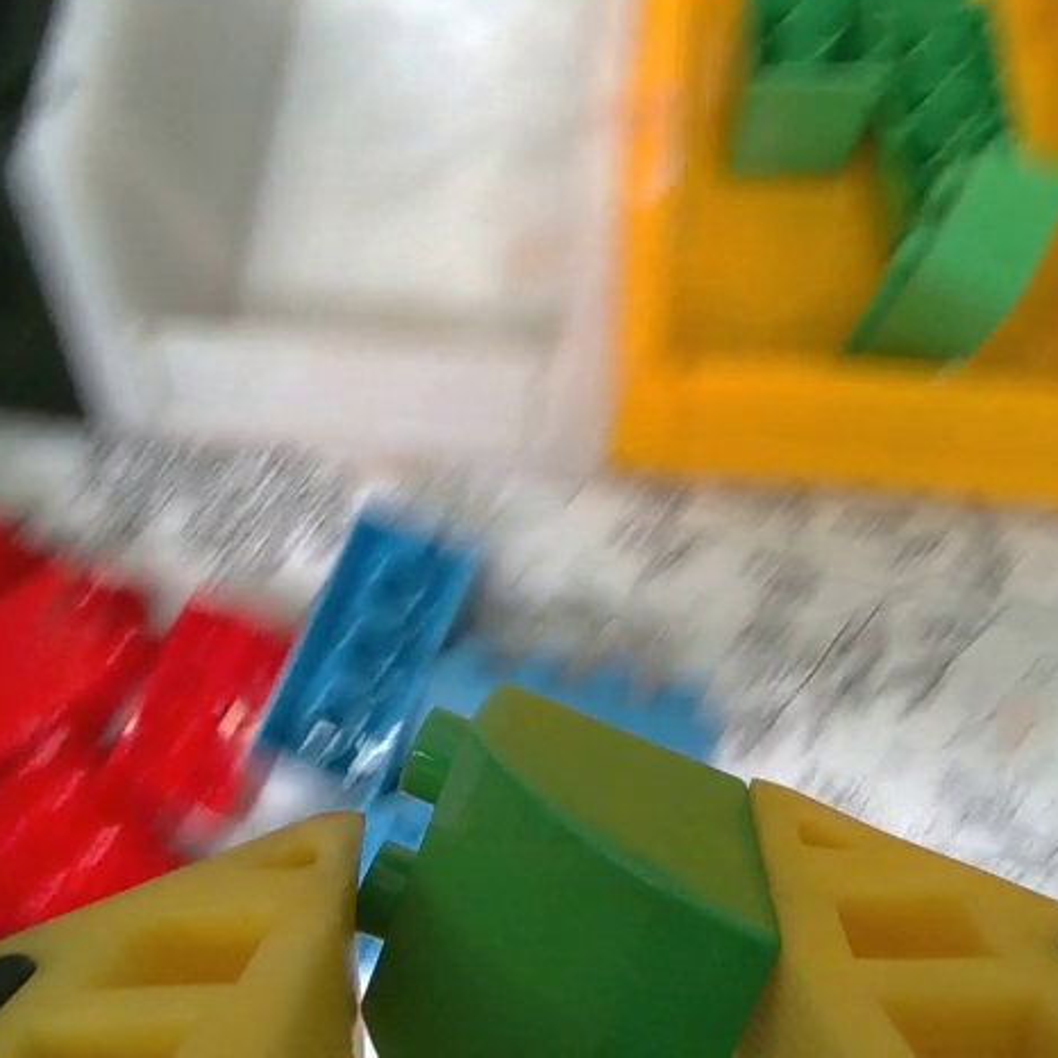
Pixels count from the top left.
Were the two exactly the same model, which would appear tinier in this gripper's view, the blue lego @ (346, 707) or the green lego @ (577, 911)? The blue lego
Looking from the camera, should the label 'the blue lego @ (346, 707) is on the right of the green lego @ (577, 911)' be rejected? Yes
To drag a cursor across this photo from the blue lego @ (346, 707) to the green lego @ (577, 911), which way would you move the mouse, left or right? Right
To tow the white bin @ (314, 196) further from the centre of the photo, which side of it should the rope be tied to, left or right? Left
